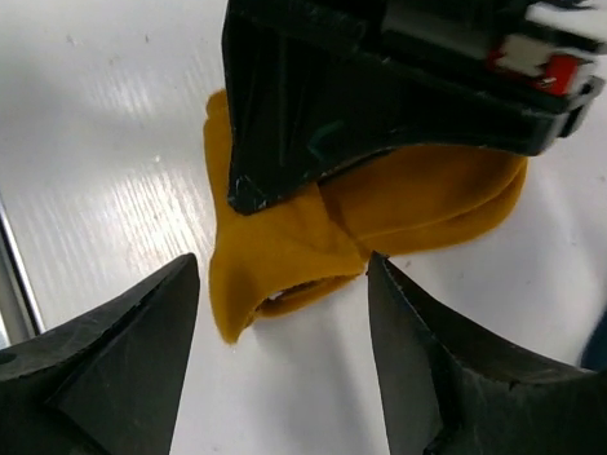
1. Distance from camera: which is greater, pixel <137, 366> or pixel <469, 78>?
pixel <469, 78>
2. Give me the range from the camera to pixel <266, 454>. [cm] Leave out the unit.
22.8
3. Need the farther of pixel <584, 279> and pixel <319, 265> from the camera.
pixel <584, 279>
